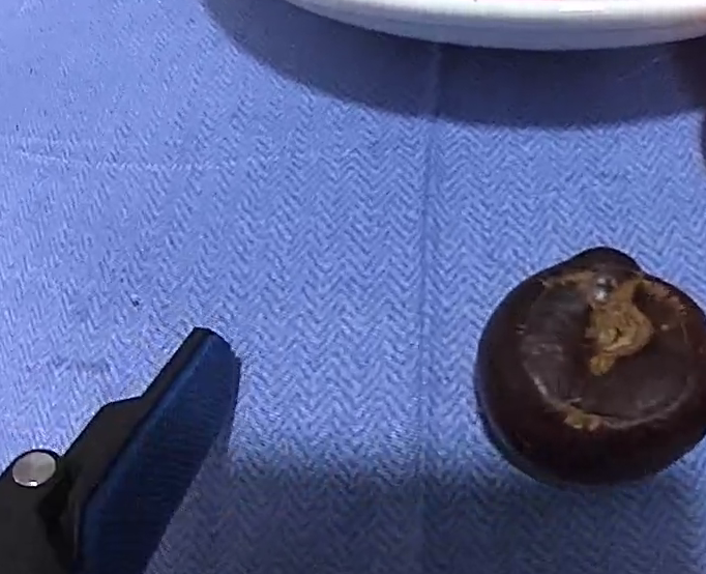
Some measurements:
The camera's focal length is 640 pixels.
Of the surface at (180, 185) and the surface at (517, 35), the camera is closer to the surface at (517, 35).
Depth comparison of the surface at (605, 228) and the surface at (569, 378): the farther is the surface at (605, 228).
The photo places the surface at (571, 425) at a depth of 89 mm.
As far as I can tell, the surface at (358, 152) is 147 mm from the camera.
